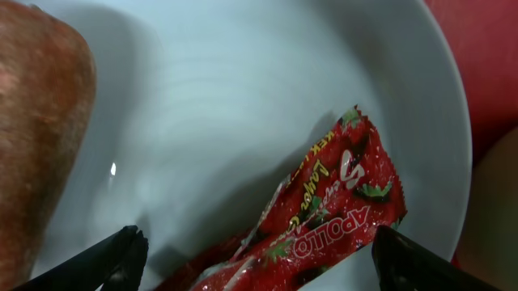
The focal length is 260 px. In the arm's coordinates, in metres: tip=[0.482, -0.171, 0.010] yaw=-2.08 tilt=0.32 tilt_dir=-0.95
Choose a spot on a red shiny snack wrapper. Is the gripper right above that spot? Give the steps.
Red shiny snack wrapper: at (338, 198)
Going straight down, the gripper lands at: (257, 239)
Gap right in the image ≈ 0.029 m
Gap up in the image ≈ 0.015 m
Image right, in the arm's axes = (cos(yaw), sin(yaw)) = (cos(-2.08), sin(-2.08)) = (-0.487, -0.873)
Image up, in the arm's axes = (-sin(yaw), cos(yaw)) = (0.873, -0.487)
Move = gap right × image right + gap up × image up = 0.029 × (-0.487, -0.873) + 0.015 × (0.873, -0.487) = (-0.001, -0.033) m
Target = tip + move = (0.482, -0.171) + (-0.001, -0.033) = (0.481, -0.204) m
Length of the move = √((-0.001)² + (-0.033)²) = 0.033 m
Lined up (within 0.02 m)? 0.033 ≥ 0.02, so no
